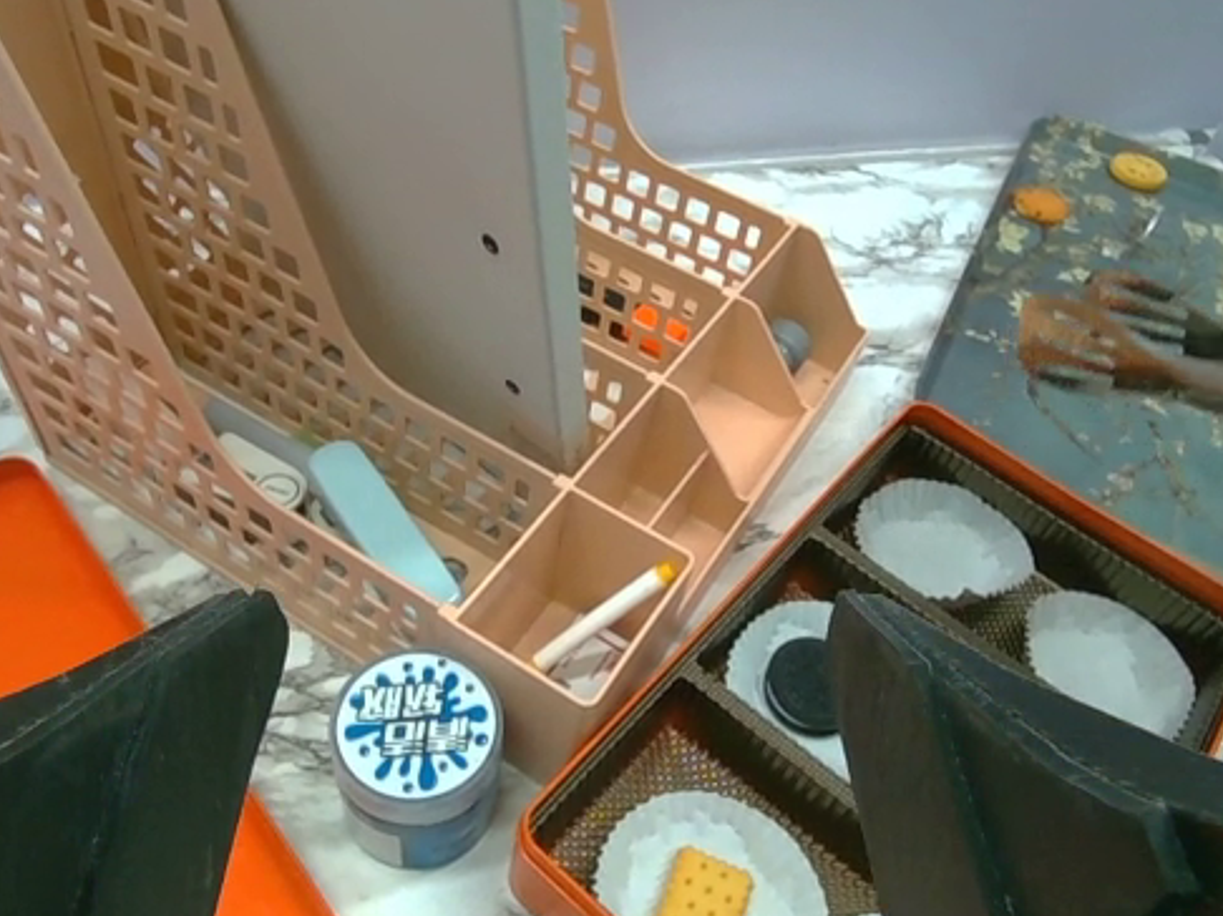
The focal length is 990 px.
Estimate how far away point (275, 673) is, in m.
0.153
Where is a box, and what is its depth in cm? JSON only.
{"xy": [615, 882], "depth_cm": 39.5}
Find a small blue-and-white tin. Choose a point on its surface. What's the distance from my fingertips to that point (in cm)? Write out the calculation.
Where the fingertips would meet: pixel (549, 618), depth ≈ 14.9 cm
Small blue-and-white tin: pixel (416, 743), depth ≈ 36.3 cm
Ahead = object depth - fingertip depth = 36.3 - 14.9 = 21.4 cm
Right of the fingertips ≈ -5.9 cm
Down from the fingertips ≈ 7.3 cm
Straight-line distance = √(ahead² + right² + down²) = √(21.4² + (-5.9)² + 7.3²) = 23.4 cm
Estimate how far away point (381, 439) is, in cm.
47.3
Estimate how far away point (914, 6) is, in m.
0.705
